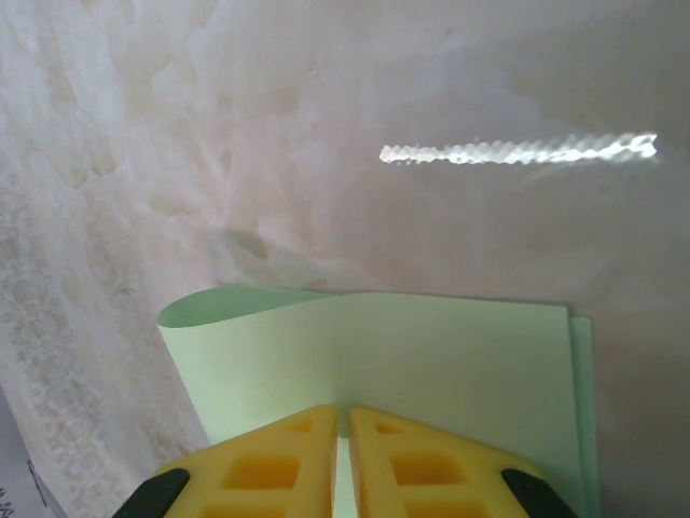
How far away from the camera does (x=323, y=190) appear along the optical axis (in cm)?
7.8

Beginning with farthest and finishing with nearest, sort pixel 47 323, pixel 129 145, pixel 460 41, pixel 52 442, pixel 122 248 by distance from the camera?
1. pixel 52 442
2. pixel 47 323
3. pixel 122 248
4. pixel 129 145
5. pixel 460 41

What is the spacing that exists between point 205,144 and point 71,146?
0.08m

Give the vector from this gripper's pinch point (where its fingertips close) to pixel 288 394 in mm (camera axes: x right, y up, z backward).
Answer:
(-14, 5, -5)

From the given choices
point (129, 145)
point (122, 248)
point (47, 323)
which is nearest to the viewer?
point (129, 145)

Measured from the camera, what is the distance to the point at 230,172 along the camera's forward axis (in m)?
0.09

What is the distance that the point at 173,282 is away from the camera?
128 millimetres

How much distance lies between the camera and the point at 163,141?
0.11 m

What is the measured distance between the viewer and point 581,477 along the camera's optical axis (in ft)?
0.20

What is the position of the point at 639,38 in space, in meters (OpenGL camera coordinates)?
(0.031, 0.024, -0.044)

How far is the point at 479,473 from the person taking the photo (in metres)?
0.06

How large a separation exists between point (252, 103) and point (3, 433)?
27.48 inches

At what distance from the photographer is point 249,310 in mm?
100

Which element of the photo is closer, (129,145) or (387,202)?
(387,202)

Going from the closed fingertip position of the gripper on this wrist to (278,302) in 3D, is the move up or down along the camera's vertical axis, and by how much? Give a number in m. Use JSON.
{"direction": "up", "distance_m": 0.027}

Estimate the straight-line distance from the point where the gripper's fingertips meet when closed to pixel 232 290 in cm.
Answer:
4.2

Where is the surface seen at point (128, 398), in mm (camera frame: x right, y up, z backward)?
(-100, -63, -195)

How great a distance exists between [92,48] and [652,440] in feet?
0.50

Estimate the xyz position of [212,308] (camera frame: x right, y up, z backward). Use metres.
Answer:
(-0.034, -0.011, -0.108)

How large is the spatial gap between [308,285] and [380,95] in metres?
0.04

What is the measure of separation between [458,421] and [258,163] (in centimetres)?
6.2

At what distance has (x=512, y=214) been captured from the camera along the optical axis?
5.8cm

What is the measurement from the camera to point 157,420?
0.582ft

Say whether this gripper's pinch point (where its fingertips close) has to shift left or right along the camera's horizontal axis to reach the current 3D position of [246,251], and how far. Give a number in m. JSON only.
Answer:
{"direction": "left", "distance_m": 0.024}

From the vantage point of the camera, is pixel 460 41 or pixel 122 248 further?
pixel 122 248

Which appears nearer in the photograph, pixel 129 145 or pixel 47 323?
pixel 129 145

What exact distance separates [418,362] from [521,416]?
0.72 inches
